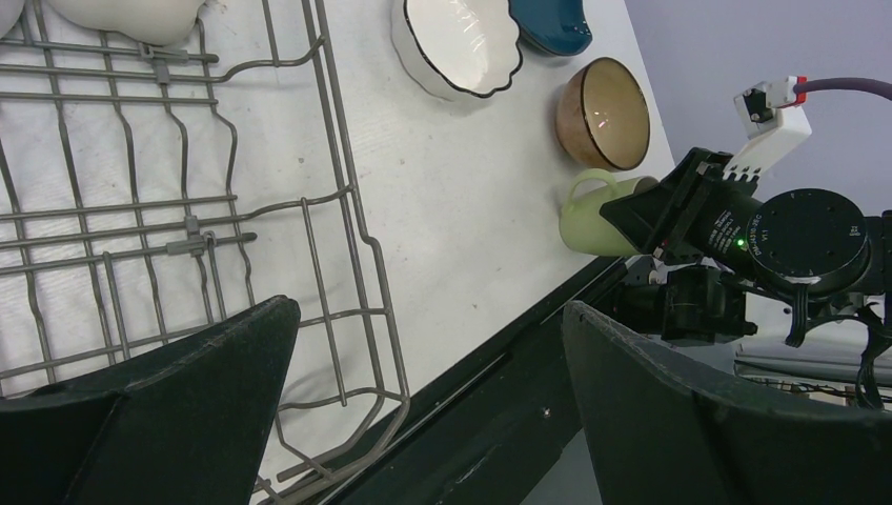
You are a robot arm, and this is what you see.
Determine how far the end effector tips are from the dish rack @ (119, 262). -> About 9.5 inches
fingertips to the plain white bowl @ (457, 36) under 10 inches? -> Nope
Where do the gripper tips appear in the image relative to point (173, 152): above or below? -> Below
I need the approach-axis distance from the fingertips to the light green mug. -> About 10.1 inches
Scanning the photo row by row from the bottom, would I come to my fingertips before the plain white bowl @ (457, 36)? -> Yep
